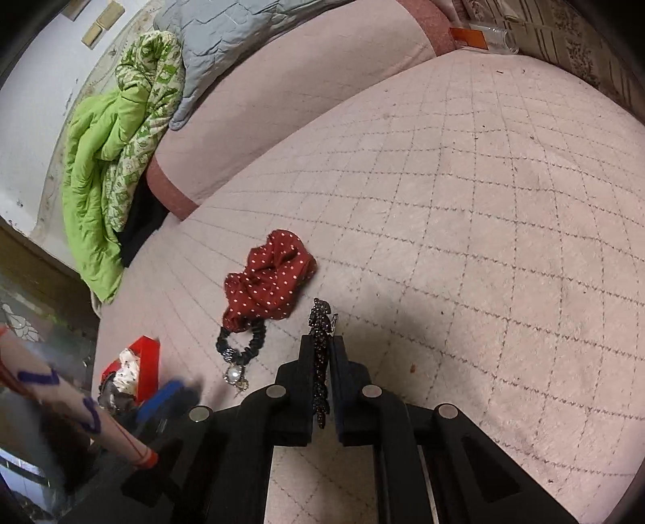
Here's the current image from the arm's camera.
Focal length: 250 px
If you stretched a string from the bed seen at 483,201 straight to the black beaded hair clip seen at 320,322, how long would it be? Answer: I'd say 14.6 centimeters.
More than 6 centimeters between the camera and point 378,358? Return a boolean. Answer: True
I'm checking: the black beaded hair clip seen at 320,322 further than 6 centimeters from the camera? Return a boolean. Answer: True
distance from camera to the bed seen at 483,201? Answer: About 14.7 centimeters from the camera.
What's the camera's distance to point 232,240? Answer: Close to 30.7 centimeters.
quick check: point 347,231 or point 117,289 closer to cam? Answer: Looks like point 347,231.
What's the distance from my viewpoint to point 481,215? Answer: Around 14.4 centimeters.
